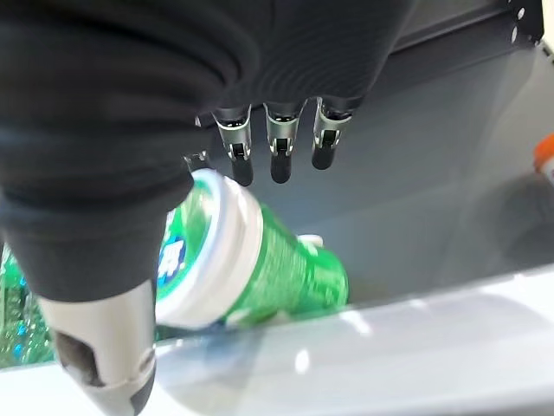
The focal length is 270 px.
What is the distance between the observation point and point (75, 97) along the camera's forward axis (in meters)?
0.043

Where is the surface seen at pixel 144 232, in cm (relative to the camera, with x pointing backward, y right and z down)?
(-6.3, -2.7, 0.3)

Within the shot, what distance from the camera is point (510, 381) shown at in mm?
101

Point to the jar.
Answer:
[250, 261]

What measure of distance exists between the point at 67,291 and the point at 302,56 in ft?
0.254

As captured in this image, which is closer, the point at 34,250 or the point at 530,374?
the point at 34,250

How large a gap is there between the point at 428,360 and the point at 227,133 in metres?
0.137

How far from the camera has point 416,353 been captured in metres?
0.111

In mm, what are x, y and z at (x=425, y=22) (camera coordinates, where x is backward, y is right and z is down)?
(-387, 237, -288)

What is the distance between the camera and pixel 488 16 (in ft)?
1.246

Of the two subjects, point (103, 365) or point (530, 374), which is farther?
point (530, 374)

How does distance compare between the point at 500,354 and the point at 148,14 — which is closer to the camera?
the point at 148,14

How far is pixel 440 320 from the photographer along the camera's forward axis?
11.6 cm

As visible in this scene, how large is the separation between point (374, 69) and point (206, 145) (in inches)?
1.98

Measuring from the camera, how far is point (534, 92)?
0.350 metres

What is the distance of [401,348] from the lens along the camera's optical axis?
113mm

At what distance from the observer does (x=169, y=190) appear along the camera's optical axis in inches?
2.48

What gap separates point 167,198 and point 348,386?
106mm
